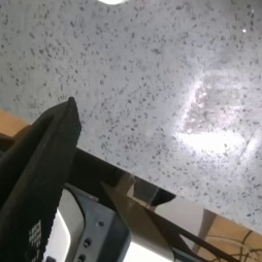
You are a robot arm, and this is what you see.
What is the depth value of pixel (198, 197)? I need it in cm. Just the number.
27.8
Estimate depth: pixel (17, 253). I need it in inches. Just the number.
3.3
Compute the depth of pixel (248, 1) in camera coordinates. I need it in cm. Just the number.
21.0
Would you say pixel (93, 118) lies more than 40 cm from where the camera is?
No.
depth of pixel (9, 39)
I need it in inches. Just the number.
11.4
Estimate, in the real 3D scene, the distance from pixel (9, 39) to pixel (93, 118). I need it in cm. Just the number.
9.3
